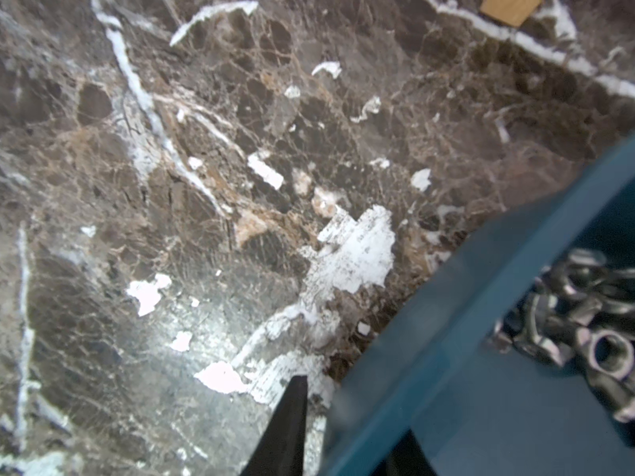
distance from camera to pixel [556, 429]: 10.4 cm
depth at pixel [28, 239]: 12.3 cm
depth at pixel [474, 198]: 11.4 cm
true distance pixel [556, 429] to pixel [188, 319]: 16.0 cm
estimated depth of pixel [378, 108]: 11.8 cm
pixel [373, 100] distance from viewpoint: 11.8 cm
